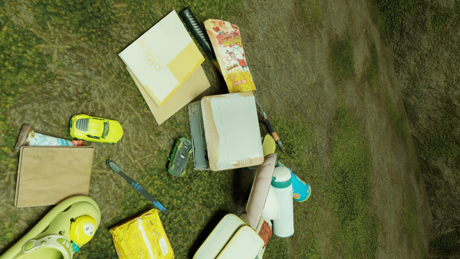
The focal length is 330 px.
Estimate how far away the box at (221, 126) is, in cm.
80.3
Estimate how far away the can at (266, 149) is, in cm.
94.7
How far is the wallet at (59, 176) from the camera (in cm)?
55.3
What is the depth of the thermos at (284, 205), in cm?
98.5
